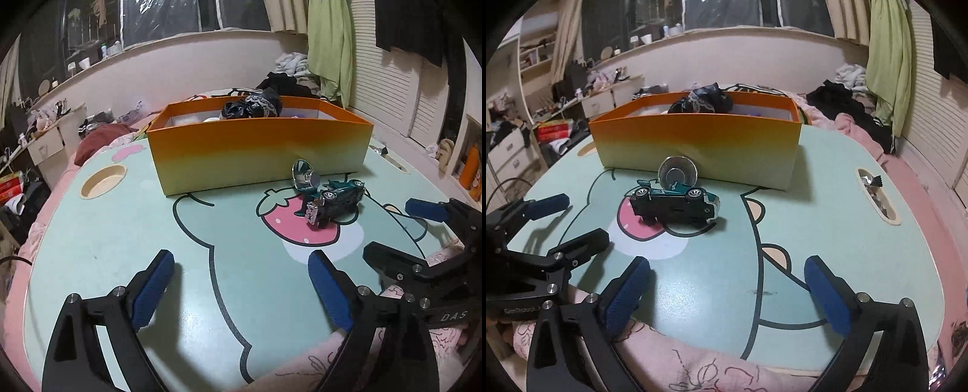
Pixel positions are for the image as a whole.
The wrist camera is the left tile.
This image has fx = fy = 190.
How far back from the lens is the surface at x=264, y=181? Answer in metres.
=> 0.181 metres.
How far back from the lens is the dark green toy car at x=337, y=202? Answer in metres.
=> 0.134 metres.
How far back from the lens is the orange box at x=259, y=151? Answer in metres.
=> 0.155 metres.
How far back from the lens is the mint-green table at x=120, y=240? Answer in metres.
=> 0.132 metres.
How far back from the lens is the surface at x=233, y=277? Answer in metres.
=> 0.112 metres.
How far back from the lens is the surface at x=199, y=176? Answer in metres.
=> 0.162 metres.
